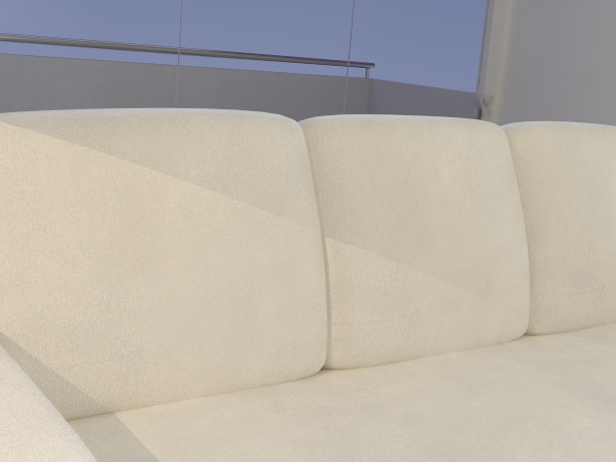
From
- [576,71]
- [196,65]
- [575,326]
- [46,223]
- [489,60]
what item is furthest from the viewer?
[489,60]

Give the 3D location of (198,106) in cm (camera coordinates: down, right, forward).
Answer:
(-60, -53, 434)

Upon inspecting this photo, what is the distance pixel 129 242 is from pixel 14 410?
1.66 feet

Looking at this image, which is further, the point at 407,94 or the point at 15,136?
the point at 407,94

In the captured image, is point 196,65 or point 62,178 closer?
point 62,178

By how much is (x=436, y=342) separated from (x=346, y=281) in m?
0.26

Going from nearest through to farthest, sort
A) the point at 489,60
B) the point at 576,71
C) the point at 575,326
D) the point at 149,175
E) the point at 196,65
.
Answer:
the point at 149,175
the point at 575,326
the point at 196,65
the point at 576,71
the point at 489,60

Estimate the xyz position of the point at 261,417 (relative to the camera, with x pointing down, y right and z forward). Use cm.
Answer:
(31, -8, 147)

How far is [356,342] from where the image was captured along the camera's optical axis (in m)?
1.74

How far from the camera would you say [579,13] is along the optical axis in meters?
4.88

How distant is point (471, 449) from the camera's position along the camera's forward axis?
4.69ft

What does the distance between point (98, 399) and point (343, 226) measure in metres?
0.57

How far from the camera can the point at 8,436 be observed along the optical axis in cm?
94

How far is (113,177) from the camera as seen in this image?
1477 mm

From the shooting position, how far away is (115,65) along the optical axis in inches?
160

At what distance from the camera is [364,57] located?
482 cm

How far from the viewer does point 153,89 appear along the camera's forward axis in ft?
13.8

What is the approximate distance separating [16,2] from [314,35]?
59.4 inches

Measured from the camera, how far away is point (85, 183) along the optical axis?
145 cm

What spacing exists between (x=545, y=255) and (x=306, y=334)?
2.27 feet

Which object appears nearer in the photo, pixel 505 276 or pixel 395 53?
pixel 505 276

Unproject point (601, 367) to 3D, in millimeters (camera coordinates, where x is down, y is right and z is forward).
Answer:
(288, 620, 1853)

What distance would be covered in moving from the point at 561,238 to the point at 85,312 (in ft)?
3.79
